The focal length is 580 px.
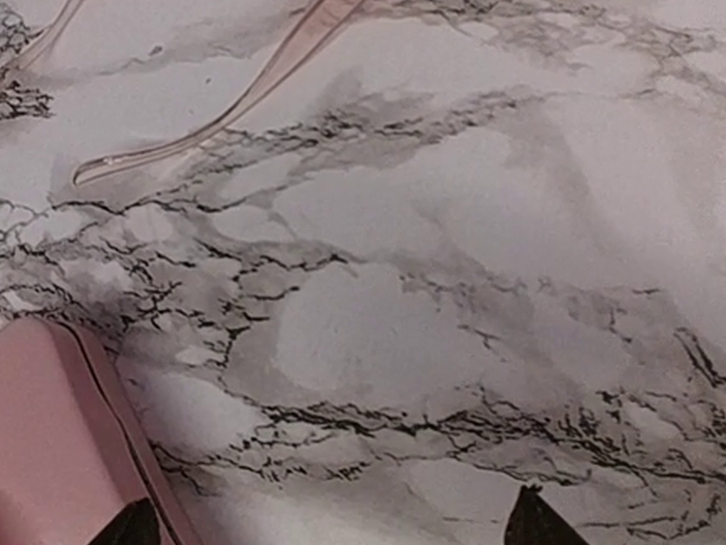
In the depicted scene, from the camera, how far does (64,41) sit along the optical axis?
0.762ft

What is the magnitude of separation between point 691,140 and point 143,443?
20.1 cm

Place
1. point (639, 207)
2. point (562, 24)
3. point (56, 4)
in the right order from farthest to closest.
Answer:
point (56, 4)
point (562, 24)
point (639, 207)

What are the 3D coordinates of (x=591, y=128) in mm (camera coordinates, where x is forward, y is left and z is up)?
(174, -74, 46)

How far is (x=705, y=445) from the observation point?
0.472ft

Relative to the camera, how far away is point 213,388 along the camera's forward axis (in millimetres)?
176

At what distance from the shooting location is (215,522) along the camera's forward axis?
16.5cm

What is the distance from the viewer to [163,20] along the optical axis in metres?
0.22

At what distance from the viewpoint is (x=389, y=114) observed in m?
0.19

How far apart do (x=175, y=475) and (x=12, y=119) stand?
0.18m

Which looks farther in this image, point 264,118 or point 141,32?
point 141,32

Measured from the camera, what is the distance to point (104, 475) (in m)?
0.14

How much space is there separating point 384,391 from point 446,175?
0.07 m

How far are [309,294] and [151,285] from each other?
0.06 metres

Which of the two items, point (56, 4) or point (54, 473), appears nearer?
point (54, 473)

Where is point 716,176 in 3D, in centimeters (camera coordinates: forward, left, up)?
(16.2, -11.5, 2.9)

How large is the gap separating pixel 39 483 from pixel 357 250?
0.398 feet

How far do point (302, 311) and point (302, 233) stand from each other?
0.082 ft

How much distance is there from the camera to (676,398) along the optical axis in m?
0.15

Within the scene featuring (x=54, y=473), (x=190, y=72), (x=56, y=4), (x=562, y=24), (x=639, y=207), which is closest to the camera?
(x=54, y=473)

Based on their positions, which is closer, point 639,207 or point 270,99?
point 639,207

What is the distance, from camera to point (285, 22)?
0.21m

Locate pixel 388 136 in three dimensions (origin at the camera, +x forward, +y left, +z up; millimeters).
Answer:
(186, -8, 44)
